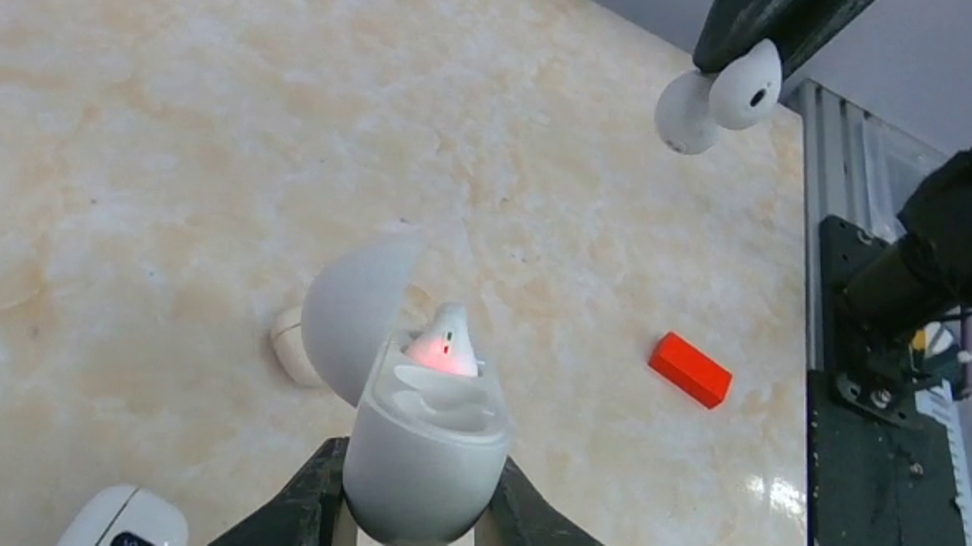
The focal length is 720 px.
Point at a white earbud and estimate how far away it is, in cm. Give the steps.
Position in the image: (746, 87)
Edge pixels: (730, 63), (768, 116)
Span in the image = √((768 - 730)² + (116 - 63)²) = 65 px
Actual span ≈ 1.3 cm
Distance = focal length × actual span / span in the image = 720 × 1.3 / 65 = 14.4 cm
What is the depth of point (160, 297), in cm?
37.3
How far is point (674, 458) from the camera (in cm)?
43.2
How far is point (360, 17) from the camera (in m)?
0.549
